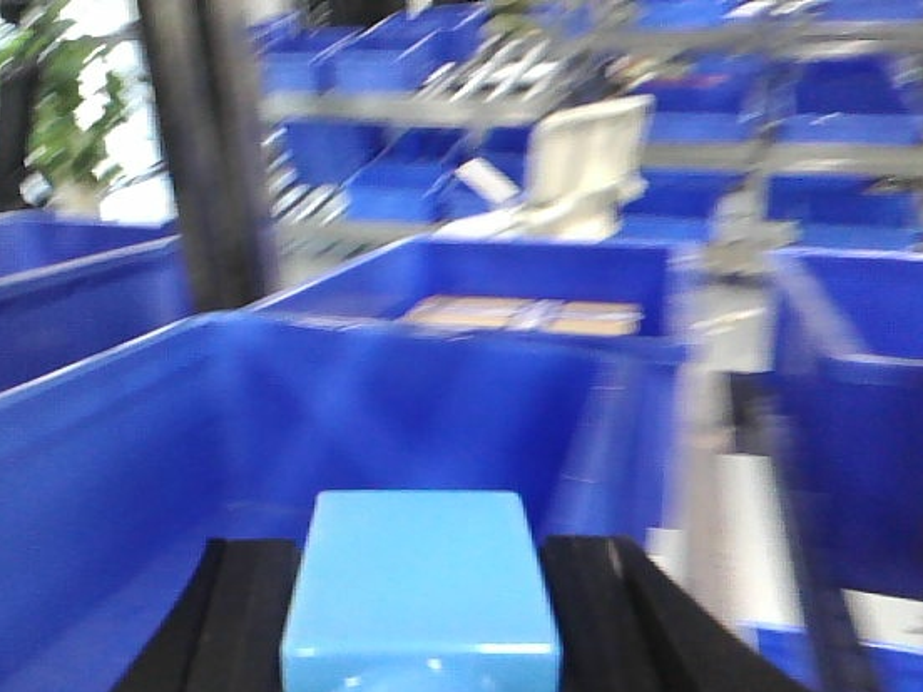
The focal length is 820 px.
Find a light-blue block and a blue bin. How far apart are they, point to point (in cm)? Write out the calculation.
Light-blue block: pixel (420, 647), depth ≈ 9.2 cm
Blue bin: pixel (870, 385), depth ≈ 53.5 cm
Gap in the image plane ≈ 29.5 cm
Depth gap = 53.5 - 9.2 = 44.3 cm
Distance = √(gap in the image plane² + depth gap²) = √(29.5² + 44.3²) = 53.2 cm
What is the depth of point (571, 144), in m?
2.207
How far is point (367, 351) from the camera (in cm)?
60.0
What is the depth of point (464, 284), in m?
1.029
